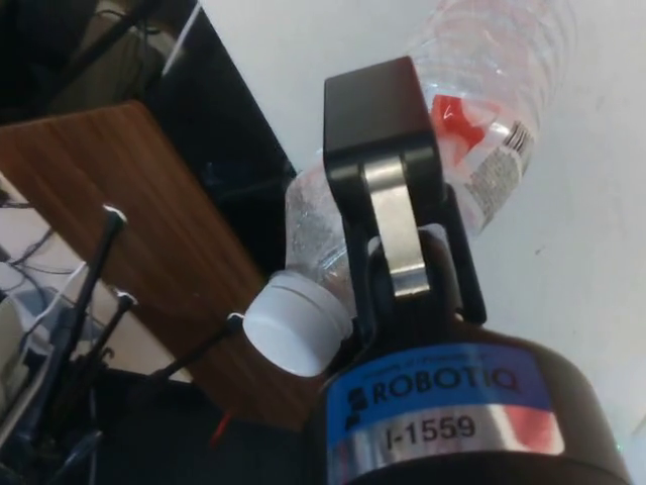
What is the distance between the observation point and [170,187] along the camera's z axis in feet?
2.69

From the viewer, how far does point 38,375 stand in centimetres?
138.1

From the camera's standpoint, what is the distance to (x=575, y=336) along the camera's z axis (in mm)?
670

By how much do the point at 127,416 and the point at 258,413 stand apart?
0.33 meters

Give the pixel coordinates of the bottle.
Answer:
(485,122)

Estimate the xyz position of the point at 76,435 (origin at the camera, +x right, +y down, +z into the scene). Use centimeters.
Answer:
(-35.3, 25.8, 87.8)

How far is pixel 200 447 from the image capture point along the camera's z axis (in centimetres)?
134.6

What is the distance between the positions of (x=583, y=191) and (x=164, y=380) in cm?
74.9

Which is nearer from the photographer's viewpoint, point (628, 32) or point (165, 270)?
point (628, 32)

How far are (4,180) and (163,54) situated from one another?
72.7 centimetres

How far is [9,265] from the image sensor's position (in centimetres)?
127.4

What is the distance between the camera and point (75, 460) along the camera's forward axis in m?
0.83

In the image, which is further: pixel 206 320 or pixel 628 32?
pixel 206 320

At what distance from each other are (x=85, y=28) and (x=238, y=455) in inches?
44.91

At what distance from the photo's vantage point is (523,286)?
0.64m

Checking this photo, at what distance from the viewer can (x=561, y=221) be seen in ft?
1.83

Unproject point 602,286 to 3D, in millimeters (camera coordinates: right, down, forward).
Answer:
(267, 31, 597)

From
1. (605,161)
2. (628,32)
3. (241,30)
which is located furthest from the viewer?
(241,30)
